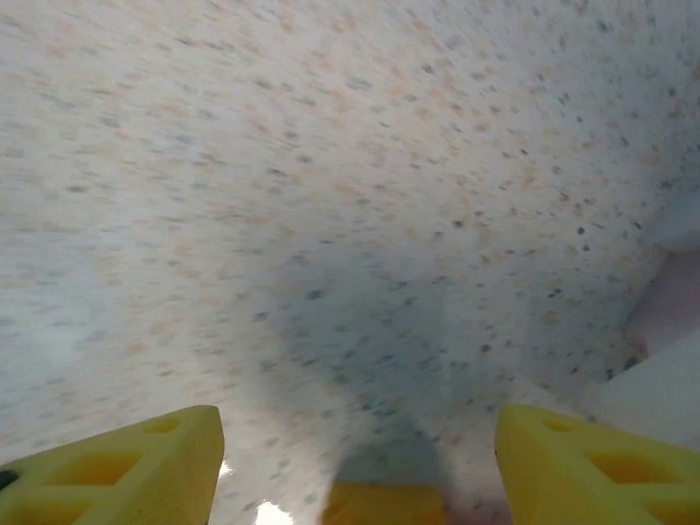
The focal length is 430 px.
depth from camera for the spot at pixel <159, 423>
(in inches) 3.2 inches
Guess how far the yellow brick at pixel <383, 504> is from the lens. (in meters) 0.119 meters
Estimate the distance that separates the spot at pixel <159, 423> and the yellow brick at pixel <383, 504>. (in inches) 2.8 inches
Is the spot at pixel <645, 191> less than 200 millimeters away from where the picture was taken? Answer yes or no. Yes
